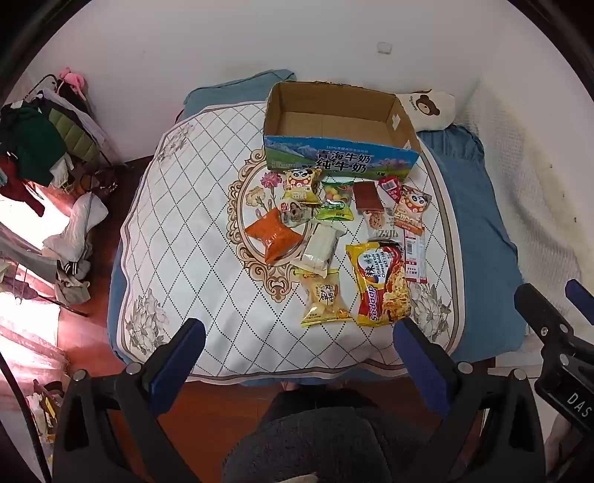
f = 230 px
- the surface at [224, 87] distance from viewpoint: 107.0 centimeters.
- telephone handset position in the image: Not in frame.
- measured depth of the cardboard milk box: 53.7 centimeters.
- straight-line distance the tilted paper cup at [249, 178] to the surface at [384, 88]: Tilted paper cup not visible.
